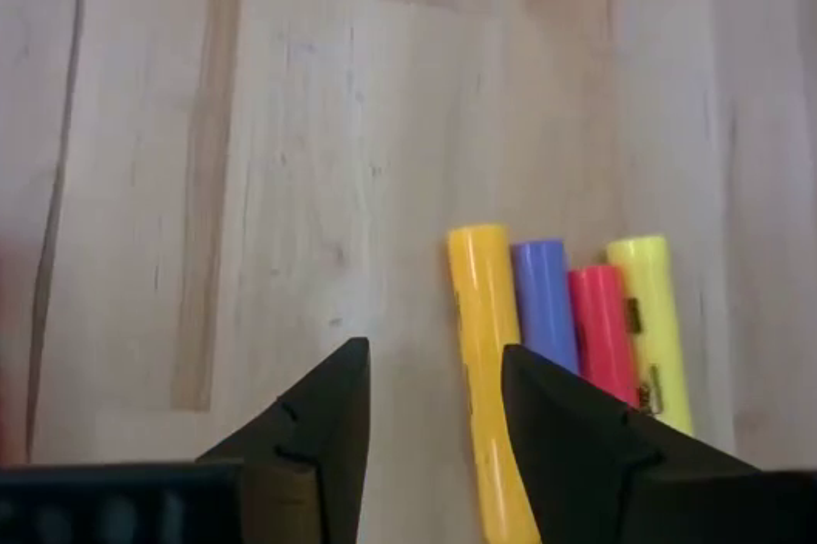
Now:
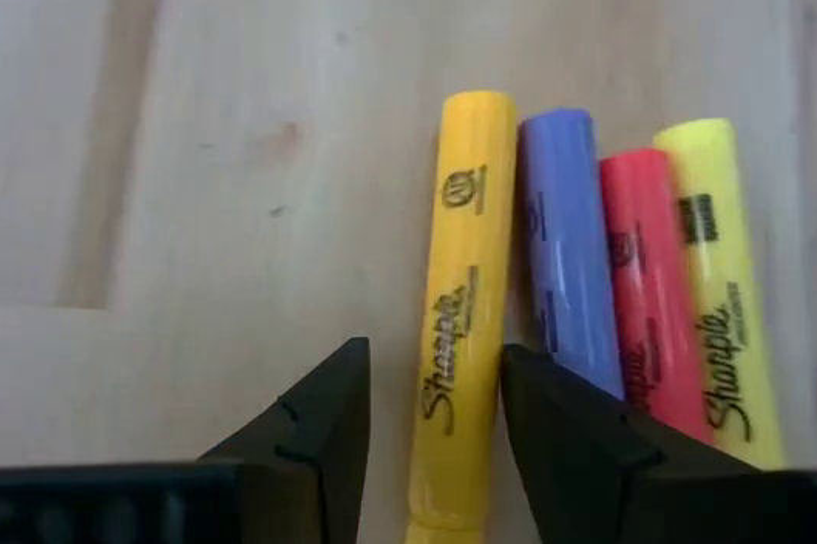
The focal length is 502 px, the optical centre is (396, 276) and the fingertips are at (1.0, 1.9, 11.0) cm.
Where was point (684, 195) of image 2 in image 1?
[631, 296]
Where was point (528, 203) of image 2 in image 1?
[521, 306]
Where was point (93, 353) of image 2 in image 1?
[202, 444]
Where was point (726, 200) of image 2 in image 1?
[662, 296]
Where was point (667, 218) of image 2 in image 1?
[619, 316]
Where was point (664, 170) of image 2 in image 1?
[614, 277]
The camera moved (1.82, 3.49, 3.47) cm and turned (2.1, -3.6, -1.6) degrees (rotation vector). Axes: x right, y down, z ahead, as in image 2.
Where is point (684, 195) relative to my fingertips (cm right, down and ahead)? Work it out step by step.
In image 1: (631, 296)
Lens distortion: small
Corrected for the turn = (631, 296) rotated by (-2.1, 3.6, 1.6) degrees = (670, 323)
Disparity in y = 323 - 195 = 128 px
Pixels from centre = 323 - 276 = 47 px
Depth = (focal length * move down - pixels from centre * move ahead) / disparity = (502 * 3.49 - 47 * 3.47) / 128 = (1751.98 - 163.09) / 128 = 1588.89 / 128 = 12.4 cm
Right of the camera = (x - centre x) * depth / focal length = (684 - 396) * 12.4 / 502 = 7.1 cm
Down from the camera = (y - centre y) * depth / focal length = (195 - 276) * 12.4 / 502 = -2.0 cm
Offset = (right, down, depth) - fingertips = (7.1, -2.0, 12.4) - (1.0, 1.9, 11.0) = (6.1, -3.9, 1.4) cm
Would the fingertips close on that exact spot? no
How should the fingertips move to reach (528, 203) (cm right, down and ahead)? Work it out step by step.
In image 1: (521, 306)
Lens distortion: small
Corrected for the turn = (521, 306) rotated by (-2.1, 3.6, 1.6) degrees = (554, 329)
Disparity in y = 329 - 203 = 126 px
Pixels from centre = 329 - 276 = 53 px
Depth = (focal length * move down - pixels from centre * move ahead) / disparity = (502 * 3.49 - 53 * 3.47) / 126 = (1751.98 - 183.91) / 126 = 1568.07 / 126 = 12.4 cm
Right of the camera = (x - centre x) * depth / focal length = (528 - 396) * 12.4 / 502 = 3.3 cm
Down from the camera = (y - centre y) * depth / focal length = (203 - 276) * 12.4 / 502 = -1.8 cm
Offset = (right, down, depth) - fingertips = (3.3, -1.8, 12.4) - (1.0, 1.9, 11.0) = (2.3, -3.7, 1.4) cm
Would the fingertips close on that exact spot? no
